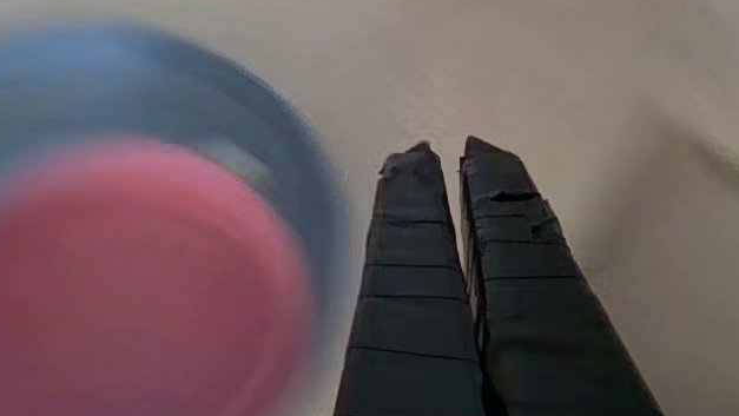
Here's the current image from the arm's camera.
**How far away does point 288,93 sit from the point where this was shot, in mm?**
The estimated depth of point 288,93 from the camera is 378mm.

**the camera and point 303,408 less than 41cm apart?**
Yes.

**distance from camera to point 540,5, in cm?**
In this image, the depth of point 540,5 is roughly 44.4cm.

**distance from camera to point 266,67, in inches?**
Point 266,67 has a depth from the camera of 15.1in.

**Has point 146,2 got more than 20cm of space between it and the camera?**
Yes.

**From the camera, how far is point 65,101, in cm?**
Seen from the camera, point 65,101 lies at a depth of 34.3cm.

